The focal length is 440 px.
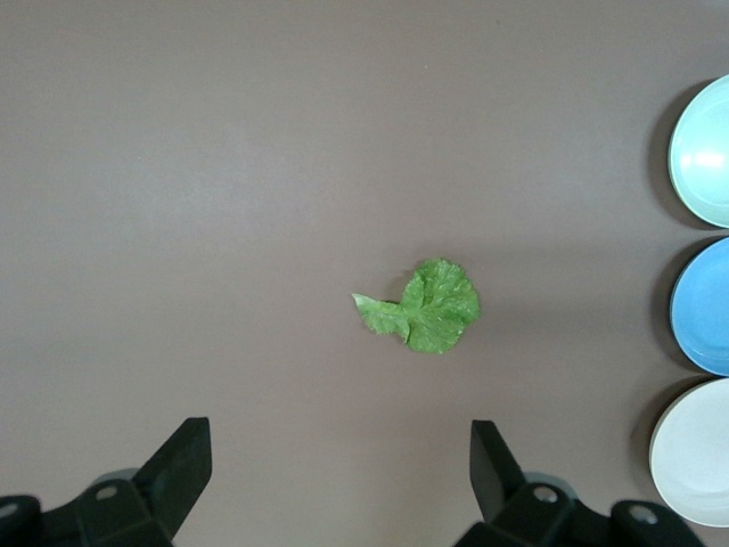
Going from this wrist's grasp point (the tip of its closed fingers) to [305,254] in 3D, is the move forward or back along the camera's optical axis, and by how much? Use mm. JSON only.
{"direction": "forward", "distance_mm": 435}

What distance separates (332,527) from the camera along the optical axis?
0.66 metres

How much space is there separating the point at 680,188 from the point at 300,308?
526 millimetres

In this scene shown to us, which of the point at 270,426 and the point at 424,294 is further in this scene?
the point at 270,426

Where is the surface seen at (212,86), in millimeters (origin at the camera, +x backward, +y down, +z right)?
(-567, -249, -201)

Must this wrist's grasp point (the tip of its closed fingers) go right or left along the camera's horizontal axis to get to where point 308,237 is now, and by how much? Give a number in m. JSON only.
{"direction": "left", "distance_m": 0.071}

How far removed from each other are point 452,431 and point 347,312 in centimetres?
23.2

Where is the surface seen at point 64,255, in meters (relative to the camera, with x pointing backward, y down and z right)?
(-0.595, -0.031, -0.413)

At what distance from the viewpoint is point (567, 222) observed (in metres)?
0.60

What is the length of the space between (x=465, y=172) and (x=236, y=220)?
312 millimetres

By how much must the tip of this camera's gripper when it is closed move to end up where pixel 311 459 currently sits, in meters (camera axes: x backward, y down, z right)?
(-0.478, 0.202, -0.072)

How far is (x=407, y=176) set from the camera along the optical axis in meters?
0.59

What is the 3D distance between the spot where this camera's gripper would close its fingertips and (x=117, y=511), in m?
0.08

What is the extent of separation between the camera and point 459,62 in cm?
56.7

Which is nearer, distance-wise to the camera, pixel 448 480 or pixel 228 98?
pixel 228 98

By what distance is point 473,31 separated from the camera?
1.842ft

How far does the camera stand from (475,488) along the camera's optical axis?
0.14 meters

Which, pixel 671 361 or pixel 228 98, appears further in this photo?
pixel 671 361

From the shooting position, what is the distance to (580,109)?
0.58m

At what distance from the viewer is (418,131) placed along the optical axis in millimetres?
578

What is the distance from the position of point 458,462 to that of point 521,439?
9.7 centimetres

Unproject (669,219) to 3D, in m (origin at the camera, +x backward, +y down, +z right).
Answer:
(-0.597, -0.081, 0.411)

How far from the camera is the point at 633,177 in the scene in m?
0.59

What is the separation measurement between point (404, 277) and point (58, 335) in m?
0.49

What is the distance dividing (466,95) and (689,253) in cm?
37.8
